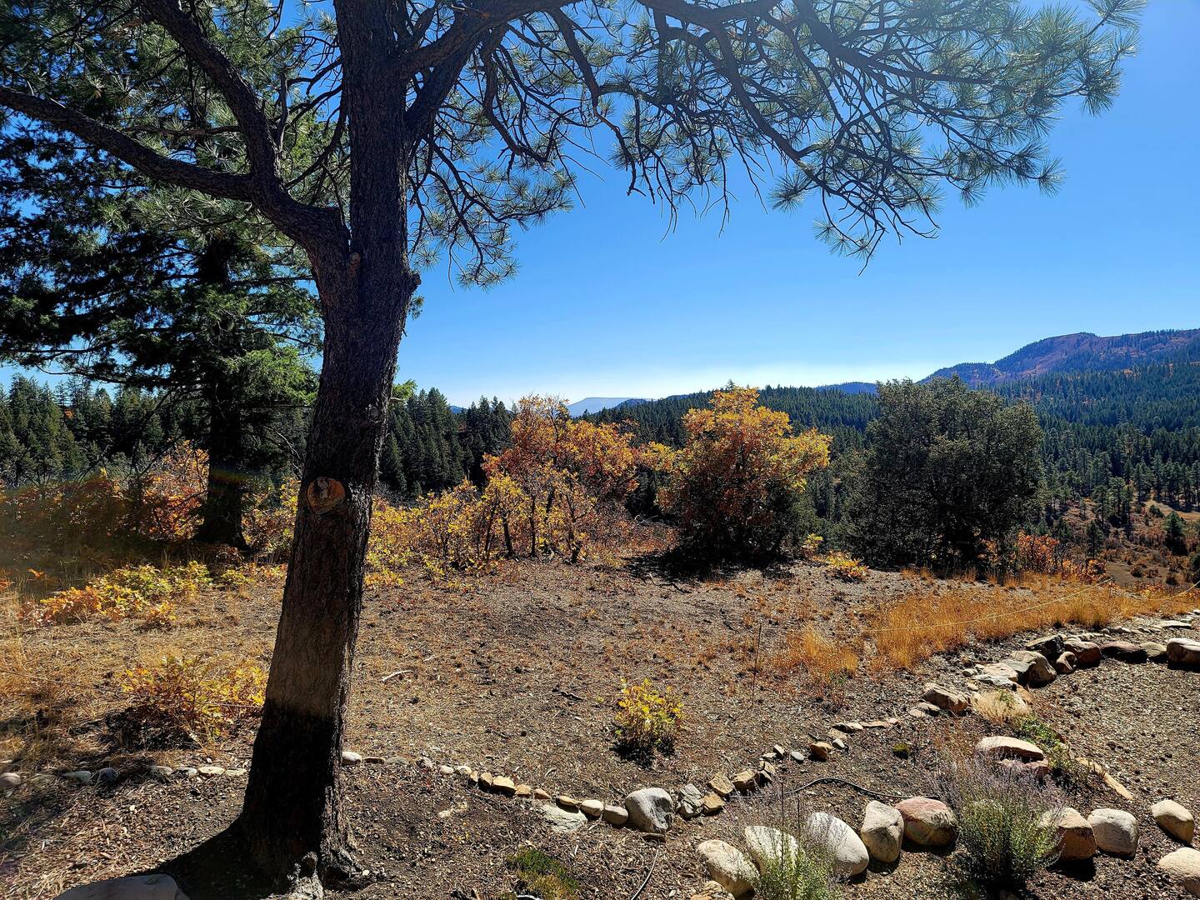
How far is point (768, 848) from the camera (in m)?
2.55
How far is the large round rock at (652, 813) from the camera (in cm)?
323.2
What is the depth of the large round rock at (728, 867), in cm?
274.0
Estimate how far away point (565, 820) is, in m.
3.05
